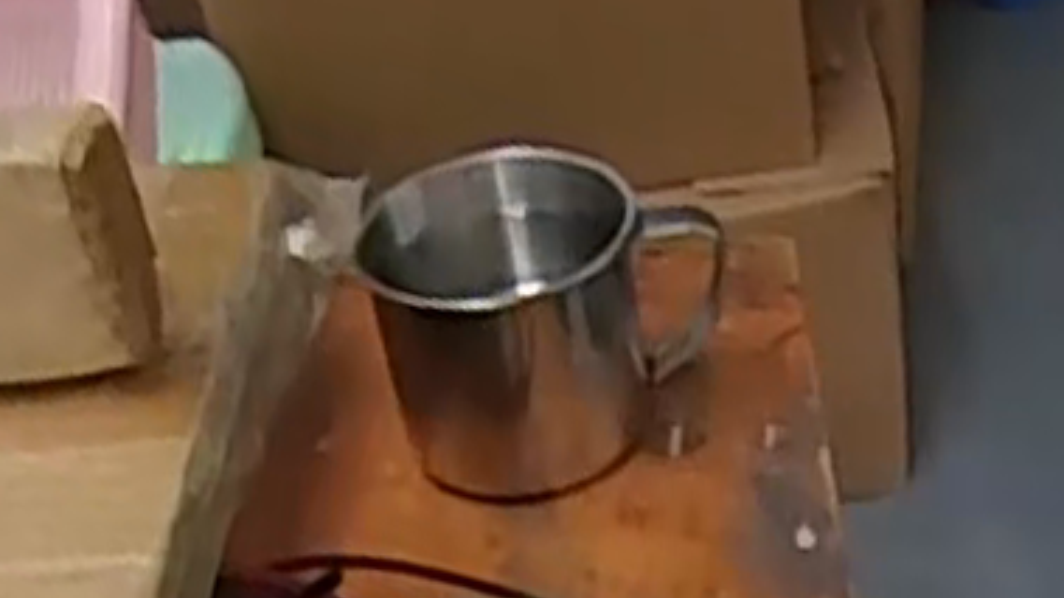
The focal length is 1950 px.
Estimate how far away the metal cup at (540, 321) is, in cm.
53.3
